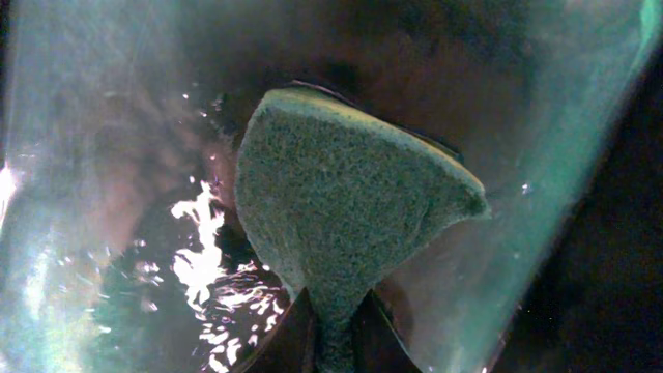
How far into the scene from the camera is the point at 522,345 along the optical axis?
0.12m

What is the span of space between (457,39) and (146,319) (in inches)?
5.24

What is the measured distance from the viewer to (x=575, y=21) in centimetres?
9.9

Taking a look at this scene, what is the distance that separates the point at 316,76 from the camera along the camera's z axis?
0.317 feet

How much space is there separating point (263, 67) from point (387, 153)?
44 millimetres

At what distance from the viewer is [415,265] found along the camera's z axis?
116mm

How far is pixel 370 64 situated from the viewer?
0.318ft

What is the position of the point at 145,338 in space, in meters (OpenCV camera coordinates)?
(-0.065, 0.052, 0.114)

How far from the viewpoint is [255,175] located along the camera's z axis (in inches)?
3.49

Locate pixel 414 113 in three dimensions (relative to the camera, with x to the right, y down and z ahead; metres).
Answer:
(0.024, -0.022, 0.102)

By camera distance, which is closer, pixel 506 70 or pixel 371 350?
pixel 371 350

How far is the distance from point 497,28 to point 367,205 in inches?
2.61

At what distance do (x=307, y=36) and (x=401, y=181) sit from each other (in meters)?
0.05

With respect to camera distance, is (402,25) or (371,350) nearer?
(371,350)

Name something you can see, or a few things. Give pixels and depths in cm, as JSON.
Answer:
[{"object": "green sponge", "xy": [342, 217], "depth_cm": 8.4}]

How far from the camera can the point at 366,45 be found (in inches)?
3.76

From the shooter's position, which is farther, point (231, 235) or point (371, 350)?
point (231, 235)

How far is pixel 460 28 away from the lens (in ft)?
0.32
